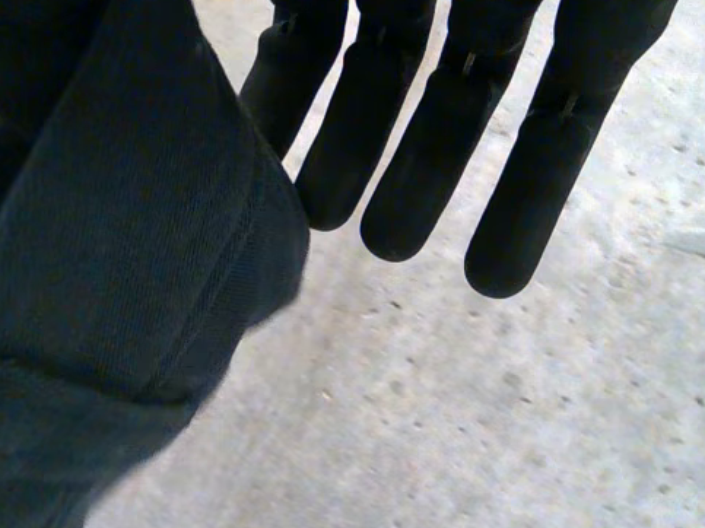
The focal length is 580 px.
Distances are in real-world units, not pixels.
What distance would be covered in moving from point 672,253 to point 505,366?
17.0 cm

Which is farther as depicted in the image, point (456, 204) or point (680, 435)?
point (456, 204)

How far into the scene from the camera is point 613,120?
0.551 meters

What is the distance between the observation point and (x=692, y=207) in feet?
1.669

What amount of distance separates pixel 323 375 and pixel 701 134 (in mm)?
407

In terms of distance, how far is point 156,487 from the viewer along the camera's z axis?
595 mm

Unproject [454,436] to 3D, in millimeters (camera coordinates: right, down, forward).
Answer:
(91, 155, 516)

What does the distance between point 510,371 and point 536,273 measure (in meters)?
0.092

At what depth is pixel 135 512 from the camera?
23.44 inches

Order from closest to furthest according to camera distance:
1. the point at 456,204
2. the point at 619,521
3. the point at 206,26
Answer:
the point at 619,521 → the point at 456,204 → the point at 206,26

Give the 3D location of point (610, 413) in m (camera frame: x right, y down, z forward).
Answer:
(0.213, 0.124, 0.484)

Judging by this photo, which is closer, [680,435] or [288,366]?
[680,435]

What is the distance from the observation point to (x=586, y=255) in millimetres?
526

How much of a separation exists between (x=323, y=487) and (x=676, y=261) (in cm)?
37.2

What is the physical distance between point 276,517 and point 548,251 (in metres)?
0.359

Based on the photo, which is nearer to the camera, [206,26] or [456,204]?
[456,204]

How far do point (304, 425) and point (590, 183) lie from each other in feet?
1.162

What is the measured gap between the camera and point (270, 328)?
0.599 metres

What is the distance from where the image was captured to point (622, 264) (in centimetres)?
51.4

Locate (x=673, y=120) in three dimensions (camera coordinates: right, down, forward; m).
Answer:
(0.288, -0.129, 0.534)

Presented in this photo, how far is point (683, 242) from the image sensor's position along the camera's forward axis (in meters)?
0.503

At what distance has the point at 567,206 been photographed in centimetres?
54.4

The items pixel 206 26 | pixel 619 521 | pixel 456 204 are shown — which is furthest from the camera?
pixel 206 26
